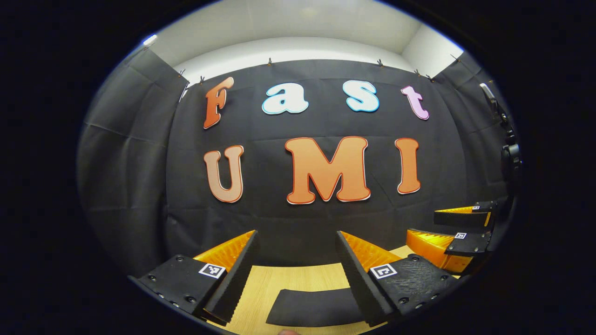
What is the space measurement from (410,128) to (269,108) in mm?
687

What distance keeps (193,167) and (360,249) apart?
785 mm

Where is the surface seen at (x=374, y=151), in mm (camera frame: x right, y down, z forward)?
(311, -87, 538)

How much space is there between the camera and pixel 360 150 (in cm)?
53.7

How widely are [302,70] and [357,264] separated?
2.746 feet

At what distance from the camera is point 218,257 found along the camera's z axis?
8.4cm

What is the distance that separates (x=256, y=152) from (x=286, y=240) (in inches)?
16.21

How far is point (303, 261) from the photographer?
0.50 metres

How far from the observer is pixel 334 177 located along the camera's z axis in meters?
0.53

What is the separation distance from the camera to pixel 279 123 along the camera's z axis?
0.58 m

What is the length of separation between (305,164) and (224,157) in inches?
14.21

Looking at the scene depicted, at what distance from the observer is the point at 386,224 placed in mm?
509

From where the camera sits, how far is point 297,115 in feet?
1.90

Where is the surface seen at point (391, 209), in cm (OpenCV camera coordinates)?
(39.5, 18.4, 51.7)

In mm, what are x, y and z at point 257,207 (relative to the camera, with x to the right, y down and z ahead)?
(-157, 166, 552)

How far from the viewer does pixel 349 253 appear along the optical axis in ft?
0.32

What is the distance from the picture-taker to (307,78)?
0.60m

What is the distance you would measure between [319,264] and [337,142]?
1.873ft
